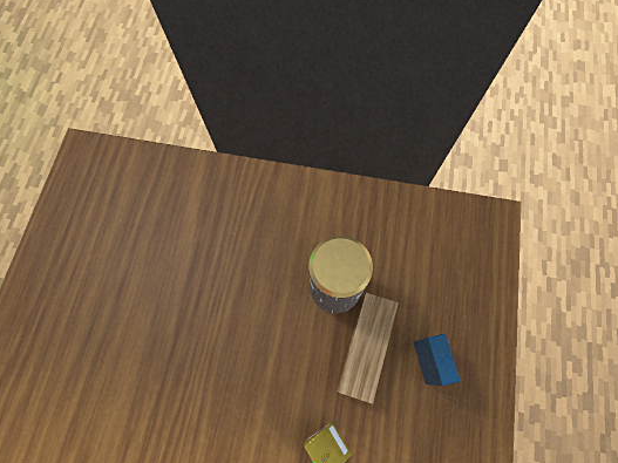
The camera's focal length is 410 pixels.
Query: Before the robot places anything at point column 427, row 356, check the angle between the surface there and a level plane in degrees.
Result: 89 degrees
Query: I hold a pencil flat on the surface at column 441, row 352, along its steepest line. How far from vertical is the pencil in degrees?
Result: 90 degrees
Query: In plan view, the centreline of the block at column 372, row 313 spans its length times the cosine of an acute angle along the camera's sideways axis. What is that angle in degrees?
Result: 72 degrees
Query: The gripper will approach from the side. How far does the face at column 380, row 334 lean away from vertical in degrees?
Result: 90 degrees
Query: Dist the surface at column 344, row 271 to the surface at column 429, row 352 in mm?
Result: 138 mm
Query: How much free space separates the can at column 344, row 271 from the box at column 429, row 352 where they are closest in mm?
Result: 85 mm
